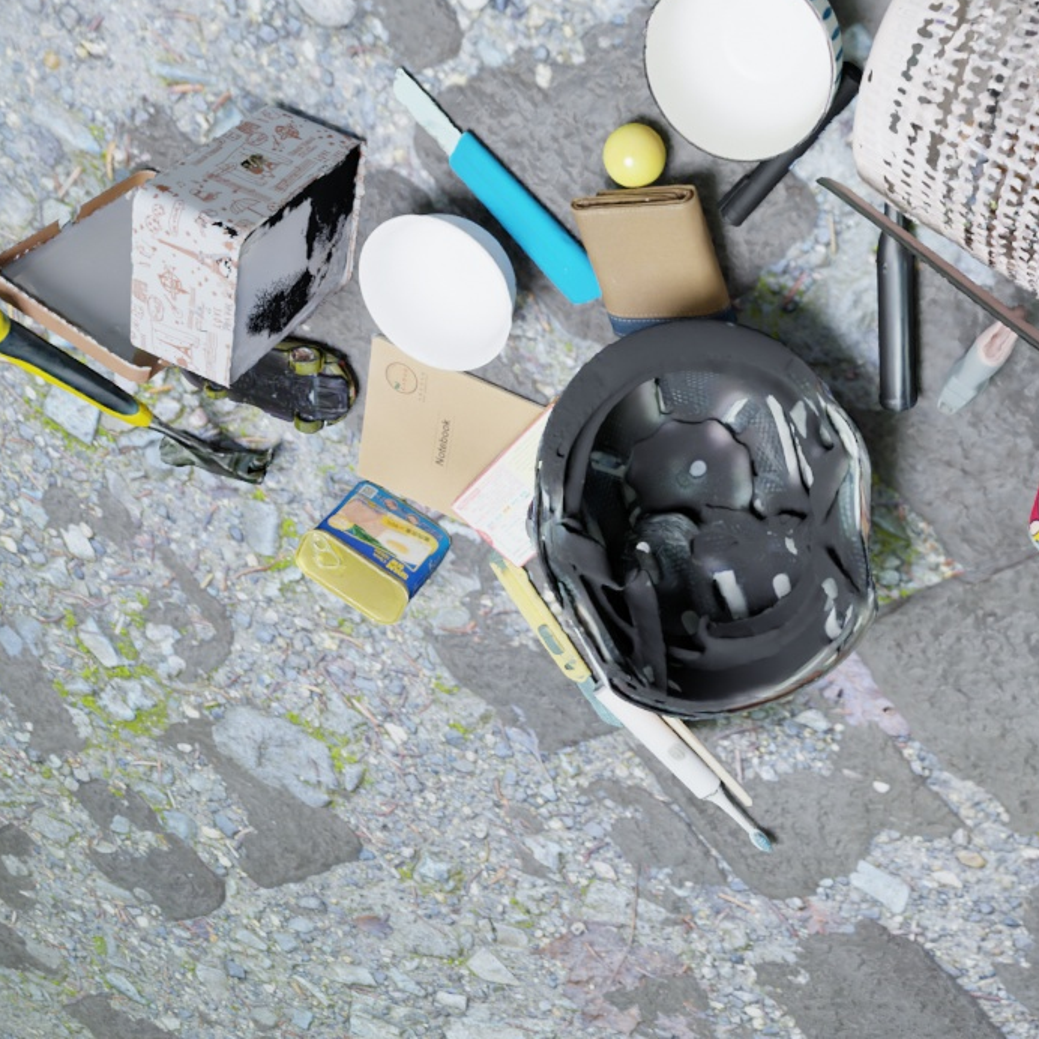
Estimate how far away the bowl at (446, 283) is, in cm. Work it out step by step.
Edge pixels: (360, 290), (517, 290)
True span across the line of sight ≈ 11.1 cm
Span in pixels = 517 - 360 = 157 px
Focal length ≈ 1380 px
Distance = focal length · true span / span in pixels = 1380 · 11.1 / 157 = 97.6 cm
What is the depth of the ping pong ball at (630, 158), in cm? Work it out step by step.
Edge pixels: (634, 121), (634, 188)
True span across the line of sight ≈ 4.3 cm
Span in pixels = 188 - 121 = 67 px
Distance = focal length · true span / span in pixels = 1380 · 4.3 / 67 = 88.6 cm
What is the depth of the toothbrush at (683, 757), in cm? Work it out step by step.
Edge pixels: (602, 684), (772, 848)
True span across the line of sight ≈ 20.8 cm
Span in pixels = √((772 - 602)² + (848 - 684)²) = 236 px
Distance = focal length · true span / span in pixels = 1380 · 20.8 / 236 = 121.6 cm
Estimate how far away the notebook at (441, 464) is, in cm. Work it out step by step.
Edge pixels: (372, 339), (525, 564)
True span across the line of sight ≈ 21.9 cm
Span in pixels = √((525 - 372)² + (564 - 339)²) = 272 px
Distance = focal length · true span / span in pixels = 1380 · 21.9 / 272 = 111.1 cm
